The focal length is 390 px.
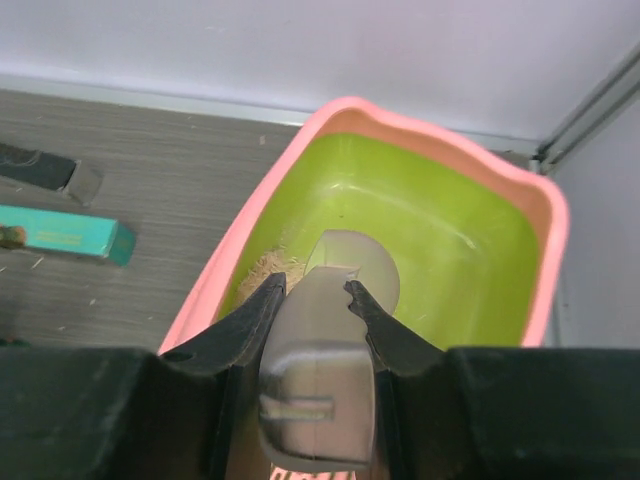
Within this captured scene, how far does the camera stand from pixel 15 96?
511 millimetres

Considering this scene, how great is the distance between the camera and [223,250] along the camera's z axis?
311 mm

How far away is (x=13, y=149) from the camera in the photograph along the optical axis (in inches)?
16.83

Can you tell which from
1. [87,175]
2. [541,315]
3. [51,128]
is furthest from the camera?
[51,128]

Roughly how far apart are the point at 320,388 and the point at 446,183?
1.235 feet

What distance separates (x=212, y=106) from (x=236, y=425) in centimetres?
51.6

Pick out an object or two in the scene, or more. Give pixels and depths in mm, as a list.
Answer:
- translucent plastic scoop [320, 380]: 79 mm

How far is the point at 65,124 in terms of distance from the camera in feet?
1.635

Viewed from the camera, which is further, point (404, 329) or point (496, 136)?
point (496, 136)

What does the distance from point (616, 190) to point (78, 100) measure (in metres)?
0.659

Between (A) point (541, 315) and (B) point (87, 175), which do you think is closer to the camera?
(A) point (541, 315)

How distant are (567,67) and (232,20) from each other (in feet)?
1.204

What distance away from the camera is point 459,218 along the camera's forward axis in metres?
0.447

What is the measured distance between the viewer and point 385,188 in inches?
18.29

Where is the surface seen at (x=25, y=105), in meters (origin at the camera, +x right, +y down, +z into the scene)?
(-0.387, -0.175, 0.506)

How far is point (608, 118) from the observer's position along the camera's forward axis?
438 mm

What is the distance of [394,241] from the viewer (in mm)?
454

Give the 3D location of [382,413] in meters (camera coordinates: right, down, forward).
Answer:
(0.010, 0.027, 0.061)
